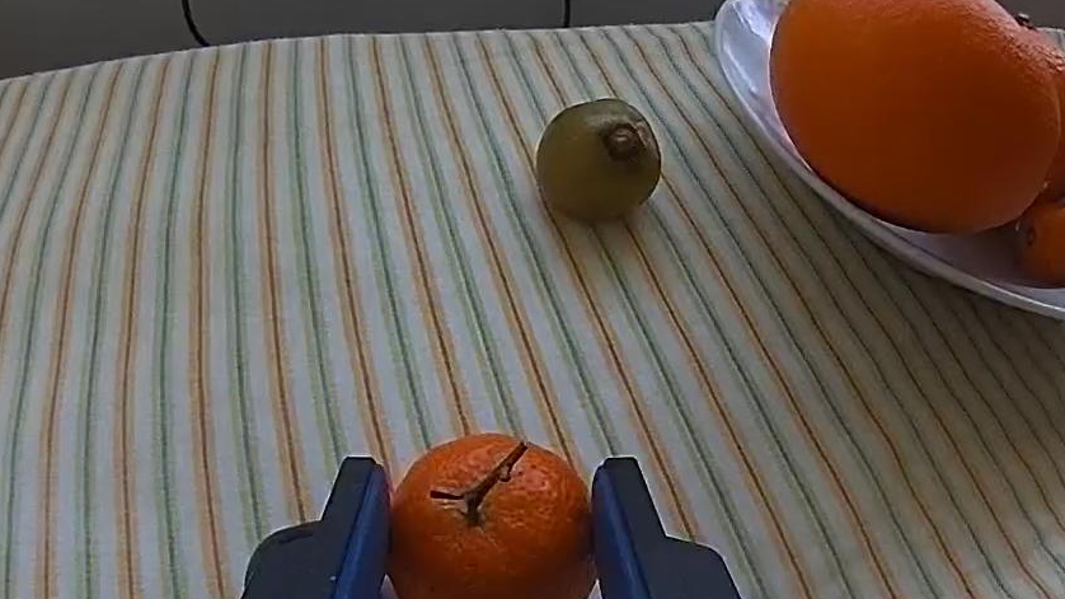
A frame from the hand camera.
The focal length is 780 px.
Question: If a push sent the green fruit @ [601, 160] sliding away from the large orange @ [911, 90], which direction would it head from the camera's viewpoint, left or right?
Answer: left

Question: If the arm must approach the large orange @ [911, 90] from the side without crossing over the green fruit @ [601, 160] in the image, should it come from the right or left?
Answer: right

